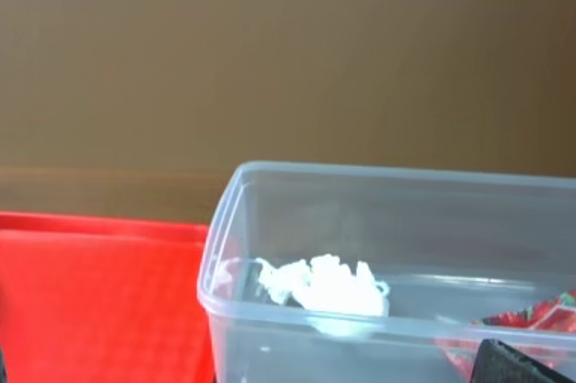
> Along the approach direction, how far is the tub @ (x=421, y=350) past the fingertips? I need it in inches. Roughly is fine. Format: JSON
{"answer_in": 4}
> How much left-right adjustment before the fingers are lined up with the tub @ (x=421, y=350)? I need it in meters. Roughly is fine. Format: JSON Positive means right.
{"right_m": 0.09}
